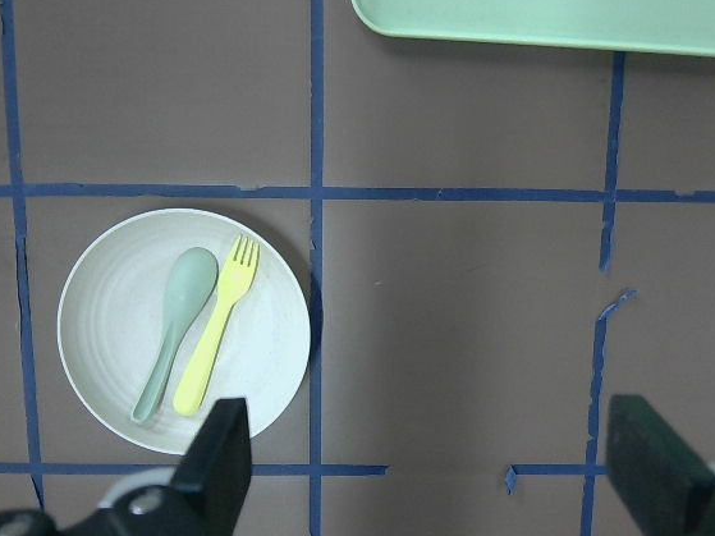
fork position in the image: (216, 326)
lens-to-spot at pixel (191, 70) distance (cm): 47.0
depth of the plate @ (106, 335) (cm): 50.1
